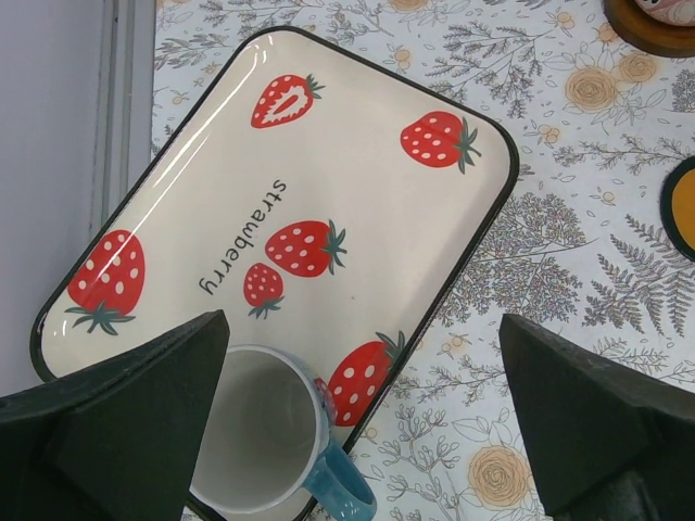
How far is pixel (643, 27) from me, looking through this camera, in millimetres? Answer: 358
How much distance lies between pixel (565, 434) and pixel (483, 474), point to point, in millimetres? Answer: 239
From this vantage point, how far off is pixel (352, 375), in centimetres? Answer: 33.7
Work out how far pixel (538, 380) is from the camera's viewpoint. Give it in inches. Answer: 4.5
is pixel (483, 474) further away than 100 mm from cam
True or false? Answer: True
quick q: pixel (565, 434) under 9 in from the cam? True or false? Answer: True
